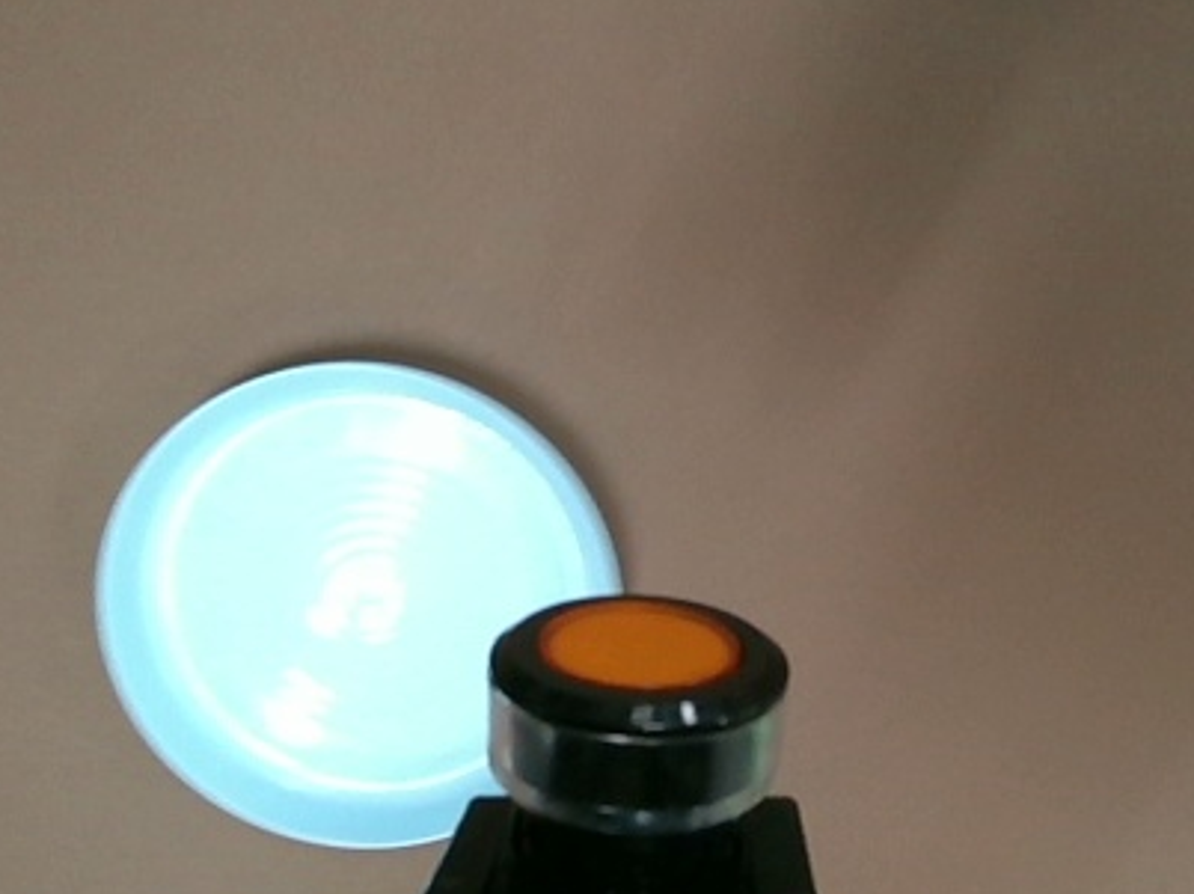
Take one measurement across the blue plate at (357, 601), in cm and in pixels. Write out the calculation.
Real span ~ 18.2 cm
Edge pixels: (205, 795), (468, 389)
Span in the image = sqrt((468 - 205)**2 + (795 - 389)**2) = 484 px
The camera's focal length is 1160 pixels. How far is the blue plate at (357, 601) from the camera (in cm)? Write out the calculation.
Depth = focal length * real span / span in the image = 1160 * 18.2 / 484 = 43.6 cm
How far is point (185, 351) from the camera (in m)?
0.409
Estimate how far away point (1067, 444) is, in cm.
43.5
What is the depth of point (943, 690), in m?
0.454
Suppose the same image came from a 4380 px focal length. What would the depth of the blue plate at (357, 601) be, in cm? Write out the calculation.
Depth = focal length * real span / span in the image = 4380 * 18.2 / 484 = 164.7 cm
